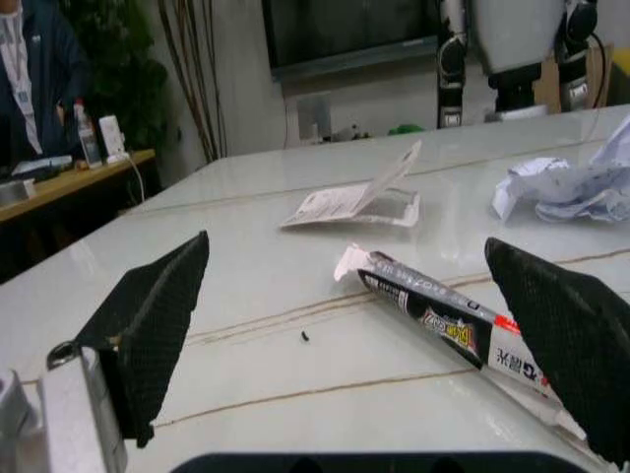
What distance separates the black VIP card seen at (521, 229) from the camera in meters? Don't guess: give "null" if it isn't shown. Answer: null
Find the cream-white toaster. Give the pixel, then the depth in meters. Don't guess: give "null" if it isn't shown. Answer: null
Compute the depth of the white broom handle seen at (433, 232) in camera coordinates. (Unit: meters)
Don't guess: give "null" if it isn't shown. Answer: null
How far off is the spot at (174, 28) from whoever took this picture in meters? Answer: 2.25
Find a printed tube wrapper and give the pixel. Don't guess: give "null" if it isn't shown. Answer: (444, 319)
